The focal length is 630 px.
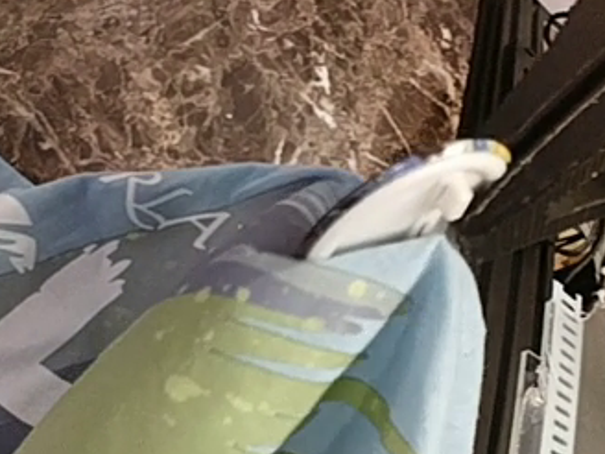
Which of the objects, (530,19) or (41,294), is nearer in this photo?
(41,294)

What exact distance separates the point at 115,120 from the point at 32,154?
0.147 feet

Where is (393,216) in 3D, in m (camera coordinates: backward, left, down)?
(-0.096, -0.014, -0.002)

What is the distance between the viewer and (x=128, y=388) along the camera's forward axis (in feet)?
0.297

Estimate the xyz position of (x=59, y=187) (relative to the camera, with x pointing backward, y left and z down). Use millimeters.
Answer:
(-183, 73, -12)

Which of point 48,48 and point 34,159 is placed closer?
point 34,159

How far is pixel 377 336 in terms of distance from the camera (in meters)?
0.098

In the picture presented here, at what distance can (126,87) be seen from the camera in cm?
29.2

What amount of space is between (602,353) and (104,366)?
1.484 feet

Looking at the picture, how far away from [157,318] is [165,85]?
231 mm

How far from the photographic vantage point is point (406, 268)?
0.317 ft

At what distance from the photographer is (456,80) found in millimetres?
462

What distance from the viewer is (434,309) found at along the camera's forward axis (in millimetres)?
98

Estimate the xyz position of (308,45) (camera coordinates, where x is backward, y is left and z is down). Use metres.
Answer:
(-0.379, -0.003, -0.111)

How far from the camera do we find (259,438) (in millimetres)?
89

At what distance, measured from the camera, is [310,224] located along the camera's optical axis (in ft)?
0.323

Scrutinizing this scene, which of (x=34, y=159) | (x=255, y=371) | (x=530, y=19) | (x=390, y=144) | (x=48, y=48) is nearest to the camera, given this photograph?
(x=255, y=371)

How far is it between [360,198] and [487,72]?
0.429m

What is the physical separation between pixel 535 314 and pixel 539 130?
0.348m

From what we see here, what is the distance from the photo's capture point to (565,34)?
0.101 meters

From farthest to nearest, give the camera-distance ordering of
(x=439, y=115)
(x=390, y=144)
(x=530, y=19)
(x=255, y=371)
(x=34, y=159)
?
(x=530, y=19) → (x=439, y=115) → (x=390, y=144) → (x=34, y=159) → (x=255, y=371)

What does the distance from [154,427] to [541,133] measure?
78 mm

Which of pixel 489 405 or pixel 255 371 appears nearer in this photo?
pixel 255 371
